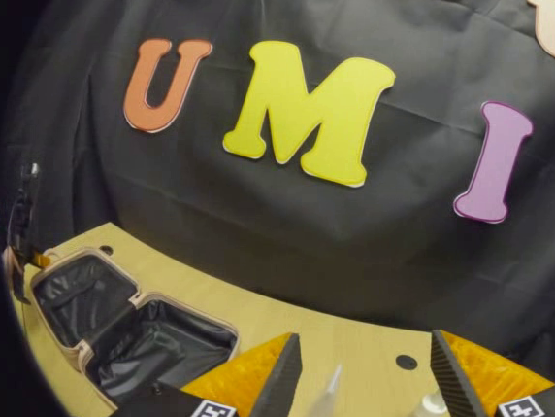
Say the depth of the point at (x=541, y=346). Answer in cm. approximately 71.1 cm
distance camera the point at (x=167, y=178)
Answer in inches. approximately 35.5 in
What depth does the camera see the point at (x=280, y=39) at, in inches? approximately 29.6 in
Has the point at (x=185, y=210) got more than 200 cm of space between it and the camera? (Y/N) N
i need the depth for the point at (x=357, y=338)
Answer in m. approximately 0.711 m
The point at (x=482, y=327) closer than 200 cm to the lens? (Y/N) Y
